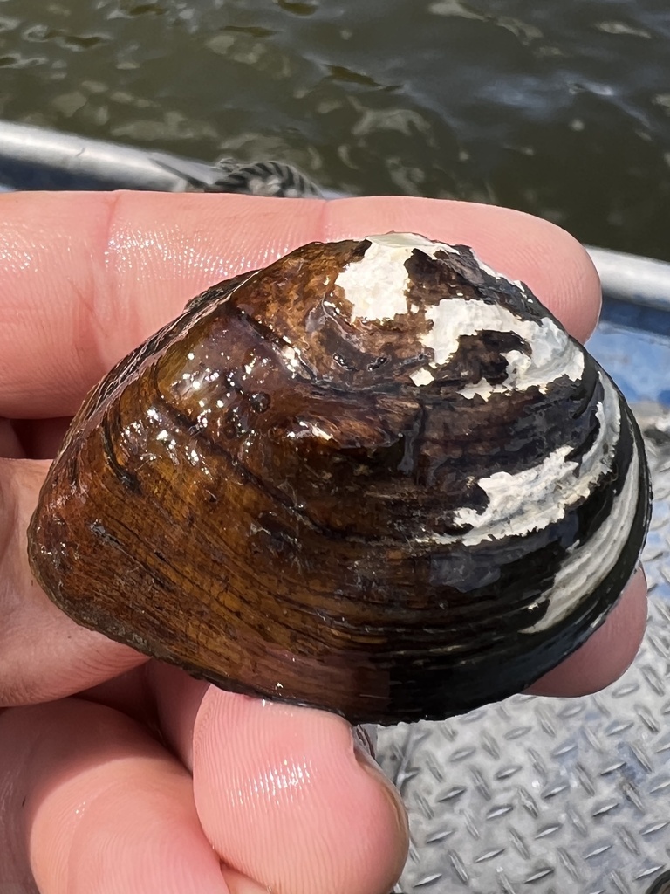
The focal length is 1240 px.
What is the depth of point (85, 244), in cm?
17.8
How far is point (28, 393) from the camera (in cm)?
18.1
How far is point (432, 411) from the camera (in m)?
0.130
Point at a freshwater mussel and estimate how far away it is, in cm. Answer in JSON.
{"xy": [351, 488], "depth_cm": 13.0}
